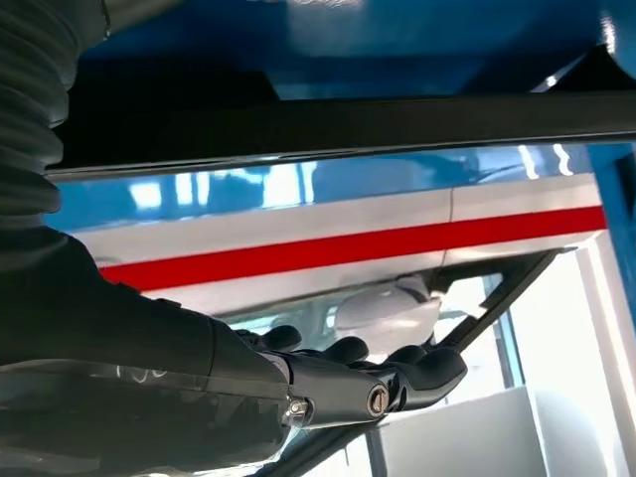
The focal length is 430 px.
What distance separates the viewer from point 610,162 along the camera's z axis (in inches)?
15.82

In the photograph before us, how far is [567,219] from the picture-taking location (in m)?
0.573

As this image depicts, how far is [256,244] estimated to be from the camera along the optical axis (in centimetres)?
51.1

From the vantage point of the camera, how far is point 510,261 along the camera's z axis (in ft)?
2.794

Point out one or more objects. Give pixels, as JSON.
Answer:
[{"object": "plate", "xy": [376, 123]}]

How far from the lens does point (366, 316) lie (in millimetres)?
706

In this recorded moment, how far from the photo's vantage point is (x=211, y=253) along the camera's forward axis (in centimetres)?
50.4

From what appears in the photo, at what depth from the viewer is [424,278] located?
0.784 meters
